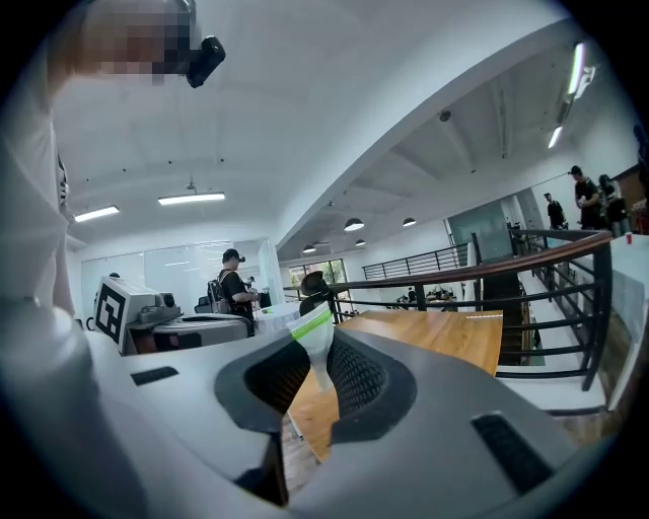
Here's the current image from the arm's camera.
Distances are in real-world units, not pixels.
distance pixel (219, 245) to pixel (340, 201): 422 cm
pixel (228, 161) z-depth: 261 cm
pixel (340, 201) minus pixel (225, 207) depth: 198 cm
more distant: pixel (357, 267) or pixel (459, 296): pixel (357, 267)
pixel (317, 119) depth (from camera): 182 cm
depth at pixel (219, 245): 339 cm
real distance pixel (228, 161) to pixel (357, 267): 739 cm
